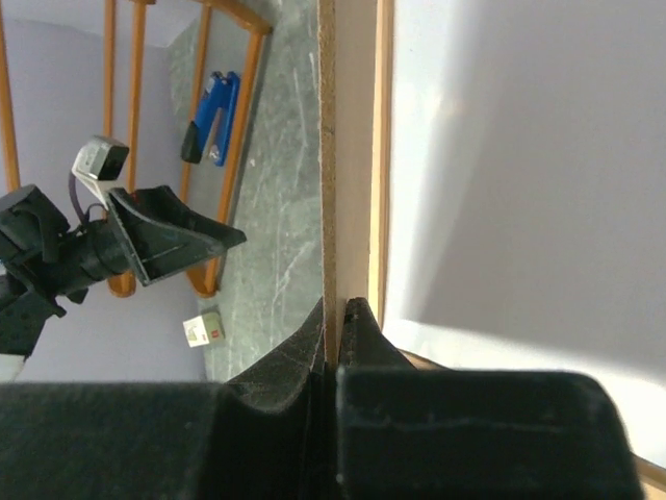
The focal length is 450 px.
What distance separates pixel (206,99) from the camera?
About 66.4 cm from the camera.

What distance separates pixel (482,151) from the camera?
About 37.5 cm from the camera.

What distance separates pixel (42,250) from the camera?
About 47.5 cm from the camera.

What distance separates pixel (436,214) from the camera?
About 42.3 cm from the camera.

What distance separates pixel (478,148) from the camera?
About 37.7 cm from the camera.

